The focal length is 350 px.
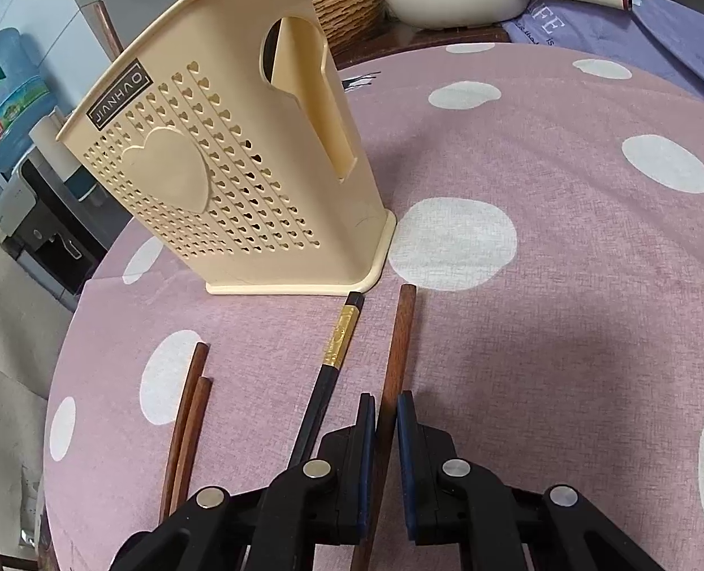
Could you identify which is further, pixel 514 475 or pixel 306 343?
pixel 306 343

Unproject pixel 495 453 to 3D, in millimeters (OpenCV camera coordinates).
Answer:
(51, 61, 108)

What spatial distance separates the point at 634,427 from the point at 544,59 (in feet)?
1.339

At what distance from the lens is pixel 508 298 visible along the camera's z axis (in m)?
0.144

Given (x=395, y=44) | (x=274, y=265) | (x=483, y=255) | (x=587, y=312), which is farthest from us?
(x=395, y=44)

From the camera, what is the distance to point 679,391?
86 millimetres

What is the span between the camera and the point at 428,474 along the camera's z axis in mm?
74

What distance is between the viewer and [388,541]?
0.102 metres

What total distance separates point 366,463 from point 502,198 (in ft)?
0.534

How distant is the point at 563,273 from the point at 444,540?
128 mm

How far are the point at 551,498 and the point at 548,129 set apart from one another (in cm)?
24.8

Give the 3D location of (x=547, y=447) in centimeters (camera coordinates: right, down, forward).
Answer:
(6.9, 5.8, 10.1)

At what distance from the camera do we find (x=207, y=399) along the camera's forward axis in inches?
6.96

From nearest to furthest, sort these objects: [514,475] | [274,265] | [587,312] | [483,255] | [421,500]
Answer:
[421,500] → [514,475] → [587,312] → [483,255] → [274,265]

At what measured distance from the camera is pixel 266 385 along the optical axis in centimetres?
16.8

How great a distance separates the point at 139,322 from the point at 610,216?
34.8 centimetres

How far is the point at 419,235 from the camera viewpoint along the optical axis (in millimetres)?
188

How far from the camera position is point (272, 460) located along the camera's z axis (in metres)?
0.141

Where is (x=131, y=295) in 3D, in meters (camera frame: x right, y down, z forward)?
(-0.220, 0.005, 0.295)

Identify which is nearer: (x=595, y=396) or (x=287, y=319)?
(x=595, y=396)

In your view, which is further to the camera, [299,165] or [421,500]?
[299,165]

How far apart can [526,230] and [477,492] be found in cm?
13.9

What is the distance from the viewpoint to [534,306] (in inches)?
5.37
